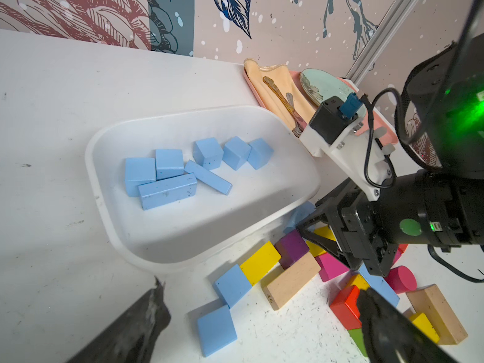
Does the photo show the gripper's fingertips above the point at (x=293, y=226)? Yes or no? No.
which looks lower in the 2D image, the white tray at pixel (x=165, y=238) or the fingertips The fingertips.
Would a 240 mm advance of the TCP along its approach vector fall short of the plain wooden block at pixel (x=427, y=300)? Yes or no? No.
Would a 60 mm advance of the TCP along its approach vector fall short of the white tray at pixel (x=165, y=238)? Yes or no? Yes.
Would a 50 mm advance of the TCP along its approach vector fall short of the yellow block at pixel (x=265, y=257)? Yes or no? Yes.
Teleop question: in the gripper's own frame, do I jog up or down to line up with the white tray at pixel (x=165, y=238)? Down.
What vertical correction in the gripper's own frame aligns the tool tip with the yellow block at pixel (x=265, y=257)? 98 mm down.
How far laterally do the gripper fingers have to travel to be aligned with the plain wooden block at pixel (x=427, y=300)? 223 mm to the right.
